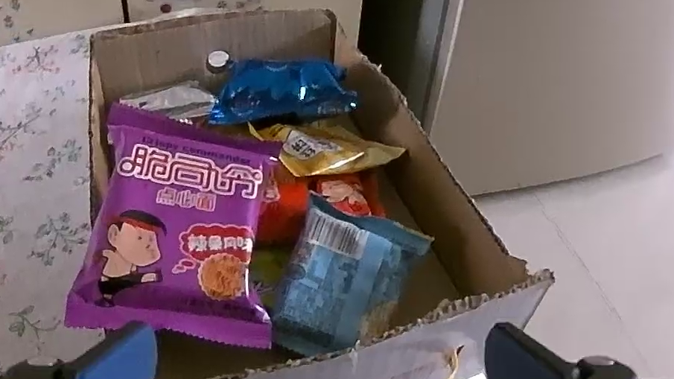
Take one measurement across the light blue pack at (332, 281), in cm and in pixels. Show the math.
True span ≈ 5.9 cm
Edges: (287, 265), (396, 305)
Span in the image = √((396 − 287)² + (305 − 265)²) = 116 px
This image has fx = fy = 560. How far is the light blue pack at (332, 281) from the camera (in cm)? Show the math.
Distance = focal length × true span / span in the image = 560 × 5.9 / 116 = 28.5 cm
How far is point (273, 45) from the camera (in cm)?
42.4
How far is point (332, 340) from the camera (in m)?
0.27
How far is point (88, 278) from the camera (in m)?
0.23
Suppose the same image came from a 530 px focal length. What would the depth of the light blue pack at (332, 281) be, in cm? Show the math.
Distance = focal length × true span / span in the image = 530 × 5.9 / 116 = 27.0 cm
